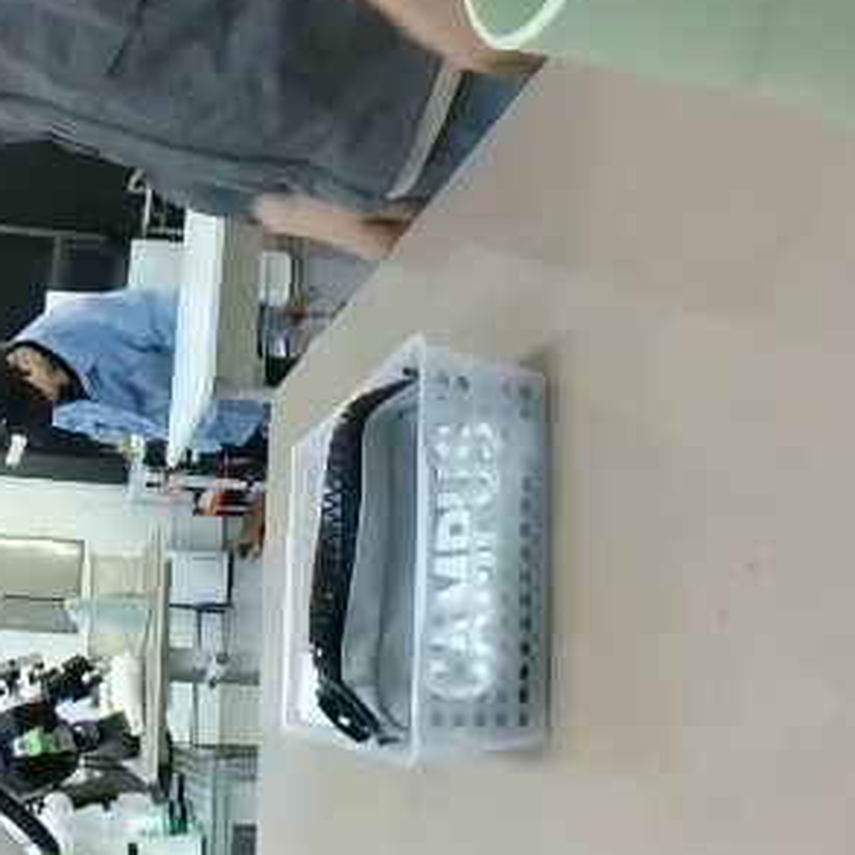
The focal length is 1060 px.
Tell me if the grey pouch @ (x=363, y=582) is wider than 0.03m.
Yes
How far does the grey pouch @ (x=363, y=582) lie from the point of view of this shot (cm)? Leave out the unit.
55
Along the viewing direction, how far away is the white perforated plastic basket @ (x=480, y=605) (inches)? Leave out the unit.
20
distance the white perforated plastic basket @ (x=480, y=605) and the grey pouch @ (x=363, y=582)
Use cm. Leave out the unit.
6
